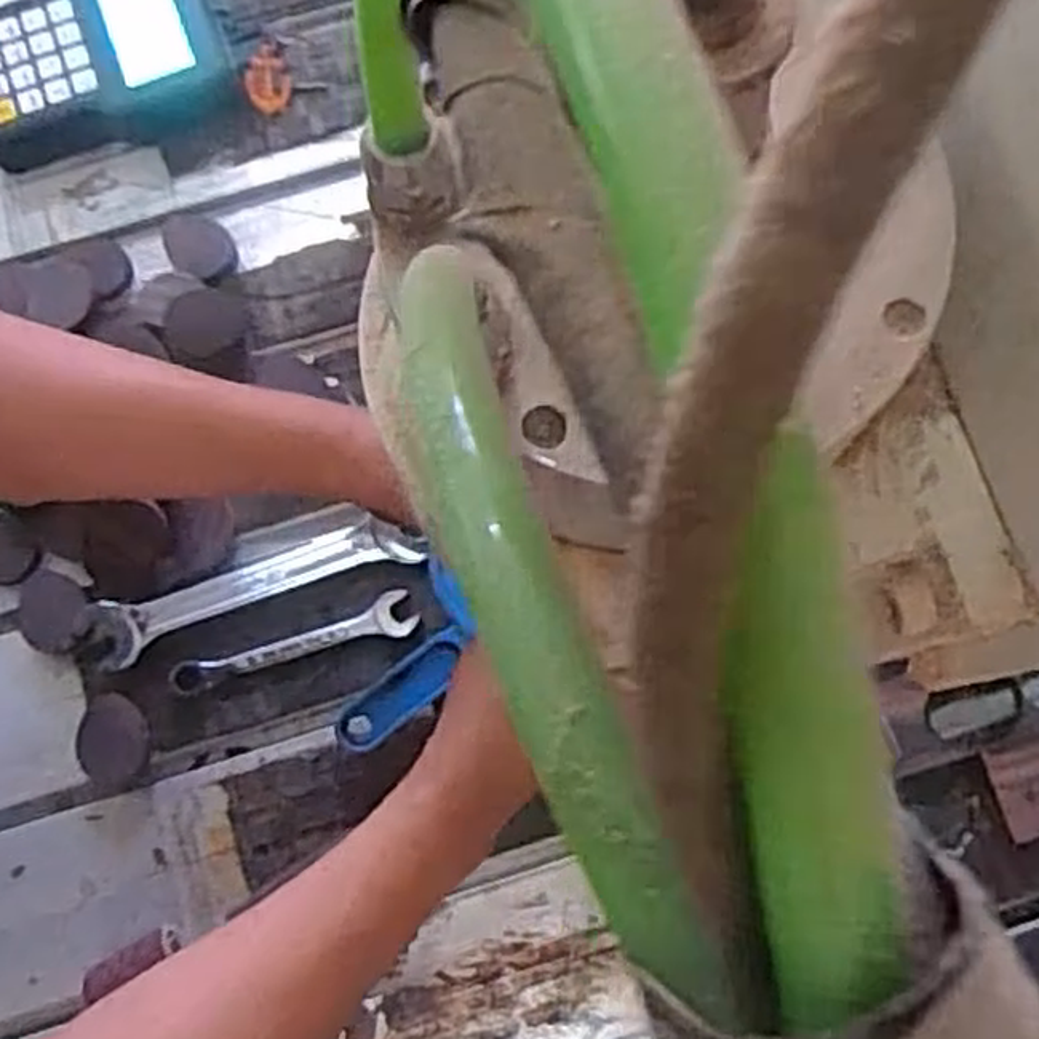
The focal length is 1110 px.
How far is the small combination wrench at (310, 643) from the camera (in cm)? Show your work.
Edge pixels: (178, 694), (419, 614)
Actual size across the line of sight ≈ 13.5 cm
Apparent size = sqrt((419 - 178)^2 + (694 - 614)^2) = 254 px
Distance = focal length * actual size / apparent size = 1110 * 13.5 / 254 = 59.0 cm
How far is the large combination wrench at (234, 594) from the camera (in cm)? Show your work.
Edge pixels: (88, 642), (421, 541)
Actual size across the line of sight ≈ 18.4 cm
Apparent size = sqrt((421 - 88)^2 + (642 - 541)^2) = 348 px
Distance = focal length * actual size / apparent size = 1110 * 18.4 / 348 = 58.7 cm
